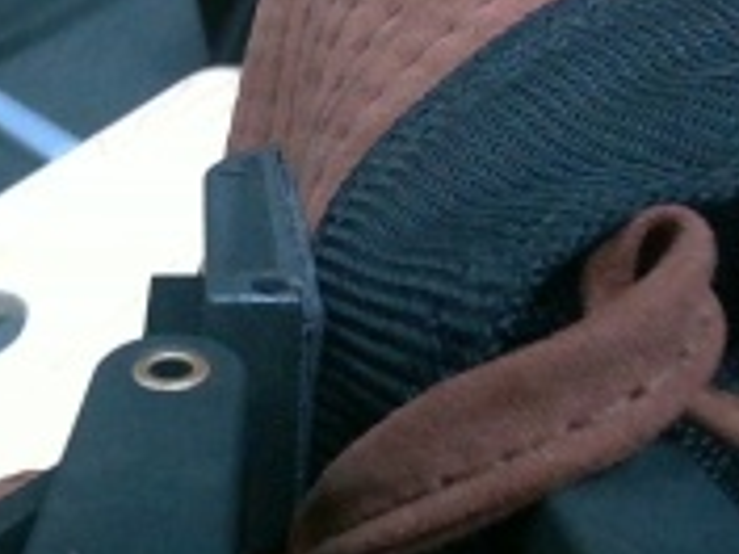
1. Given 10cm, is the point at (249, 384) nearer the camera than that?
Yep
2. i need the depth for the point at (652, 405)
7.2cm
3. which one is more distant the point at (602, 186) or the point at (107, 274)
The point at (107, 274)
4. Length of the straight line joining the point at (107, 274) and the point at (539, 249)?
40.7cm
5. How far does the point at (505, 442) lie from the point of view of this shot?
7.2cm
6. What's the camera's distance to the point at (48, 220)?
49.1cm
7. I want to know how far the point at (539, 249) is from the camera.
7.5cm
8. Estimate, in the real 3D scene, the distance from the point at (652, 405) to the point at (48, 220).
46.6cm
